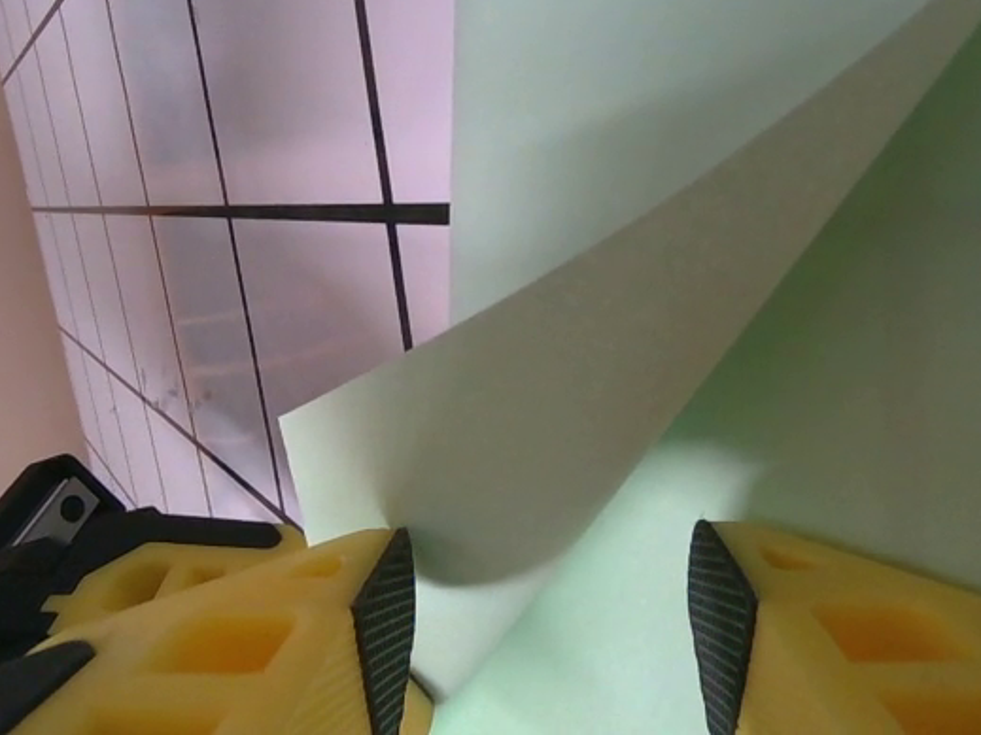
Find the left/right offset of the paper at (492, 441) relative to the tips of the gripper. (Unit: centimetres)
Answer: 0.8 cm to the left
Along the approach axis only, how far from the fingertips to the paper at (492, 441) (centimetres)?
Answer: 0.9 cm
